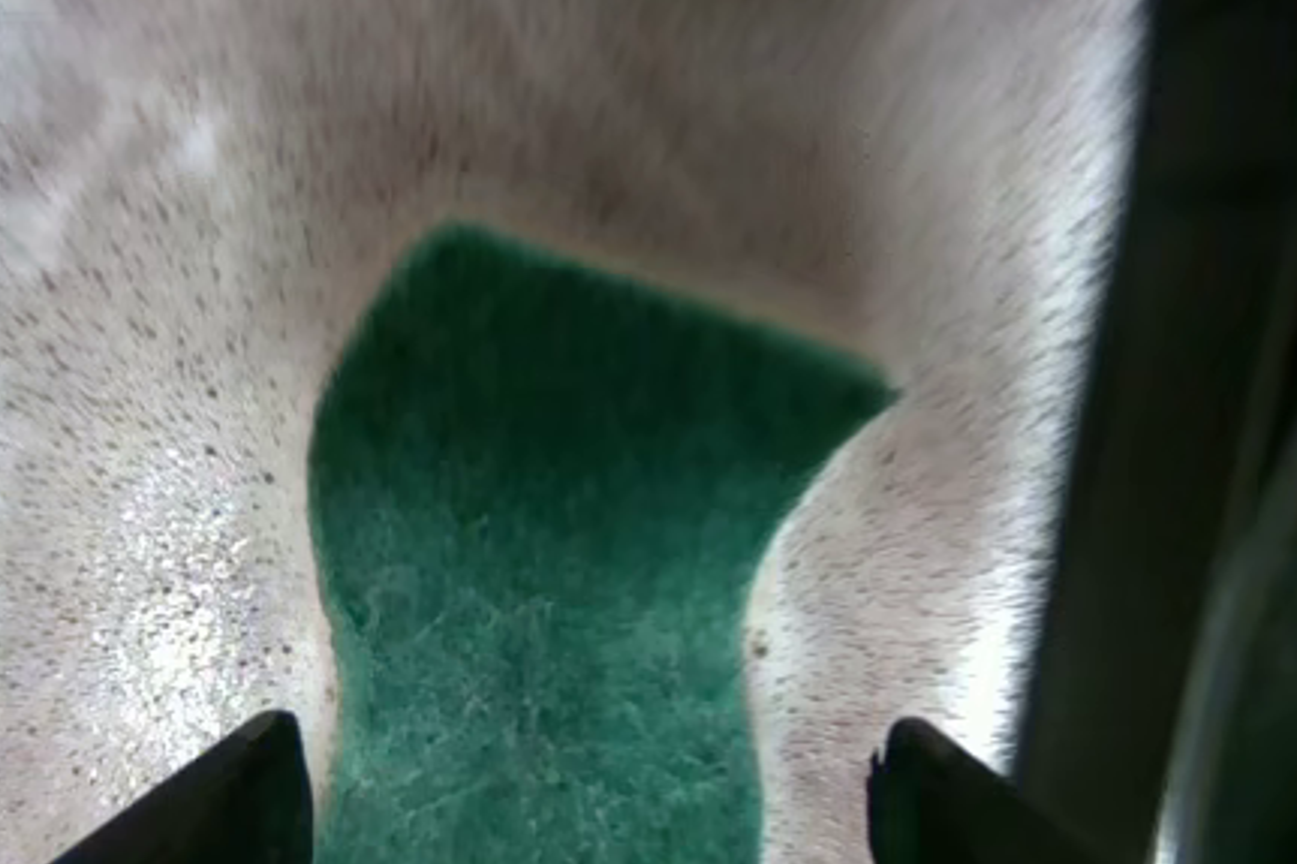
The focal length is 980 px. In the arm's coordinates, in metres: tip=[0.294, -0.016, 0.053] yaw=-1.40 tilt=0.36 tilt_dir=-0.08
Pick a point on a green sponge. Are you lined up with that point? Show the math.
Green sponge: at (579, 435)
Going straight down, the gripper lands at: (558, 644)
Error right in the image ≈ 0.002 m
Error up in the image ≈ 0.028 m
Image right, in the arm's axes = (cos(yaw), sin(yaw)) = (cos(-1.40), sin(-1.40)) = (0.170, -0.985)
Image up, in the arm's axes = (-sin(yaw), cos(yaw)) = (0.985, 0.170)
Move = error right × image right + error up × image up = 0.002 × (0.170, -0.985) + 0.028 × (0.985, 0.170) = (0.028, 0.003) m
Goal = tip + move = (0.294, -0.016) + (0.028, 0.003) = (0.322, -0.013) m
Distance to move = √(0.028² + 0.003²) = 0.028 m
Lined up (within 0.02 m)? 0.028 ≥ 0.02, so no
